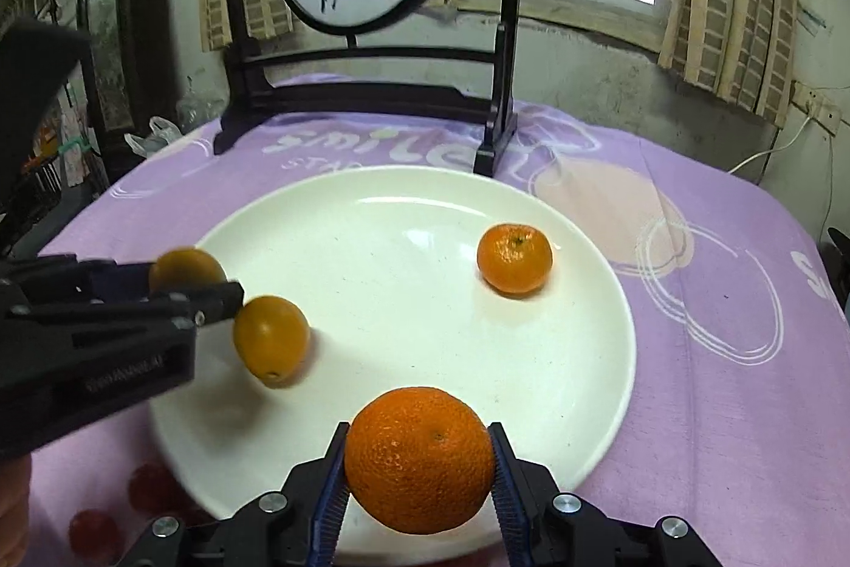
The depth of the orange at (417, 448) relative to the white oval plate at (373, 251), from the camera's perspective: closer.
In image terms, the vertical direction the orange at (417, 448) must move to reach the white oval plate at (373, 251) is up.
